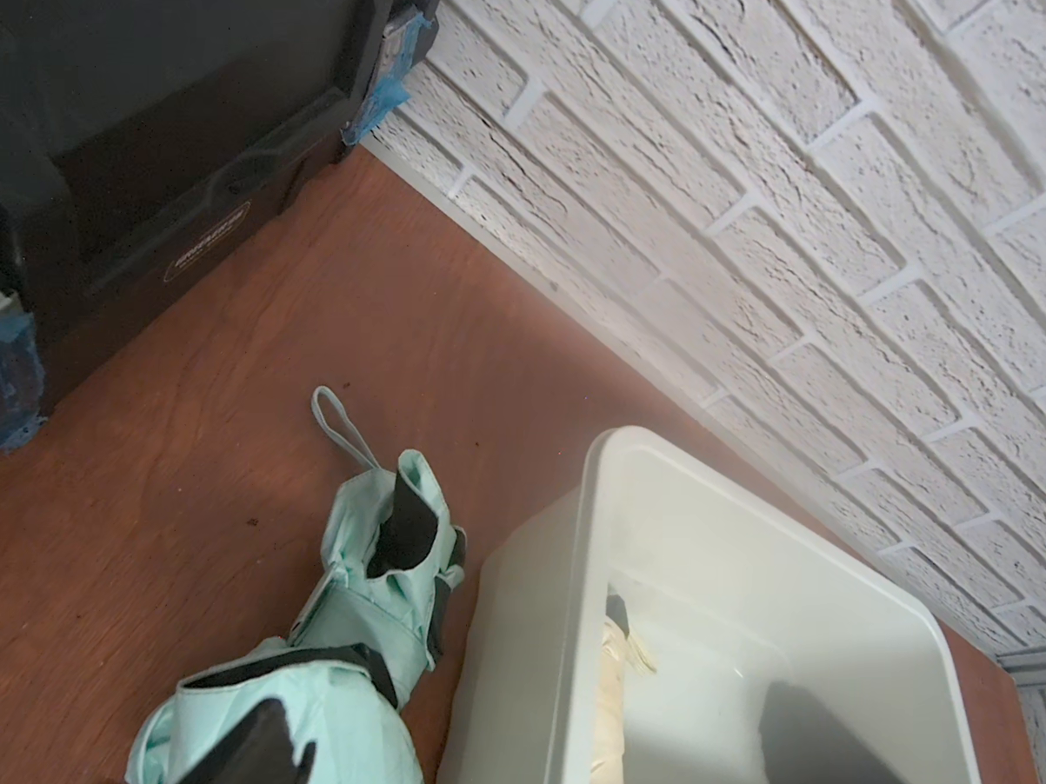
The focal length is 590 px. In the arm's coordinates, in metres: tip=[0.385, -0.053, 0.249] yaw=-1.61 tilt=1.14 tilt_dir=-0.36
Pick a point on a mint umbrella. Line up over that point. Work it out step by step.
Mint umbrella: pixel (350, 729)
Going straight down, the gripper lands at: (229, 756)
Error right in the picture ≈ 0.024 m
Error up in the picture ≈ 0.006 m
Picture right, in the arm's axes = (cos(yaw), sin(yaw)) = (cos(-1.61), sin(-1.61)) = (-0.039, -0.999)
Picture up, in the arm's axes = (-sin(yaw), cos(yaw)) = (0.999, -0.039)
Move = error right × picture right + error up × picture up = 0.024 × (-0.039, -0.999) + 0.006 × (0.999, -0.039) = (0.005, -0.024) m
Goal = tip + move = (0.385, -0.053) + (0.005, -0.024) = (0.390, -0.077) m
Distance to move = √(0.005² + (-0.024)²) = 0.025 m
Lined up before moving (within 0.02 m)? 0.025 ≥ 0.02, so no
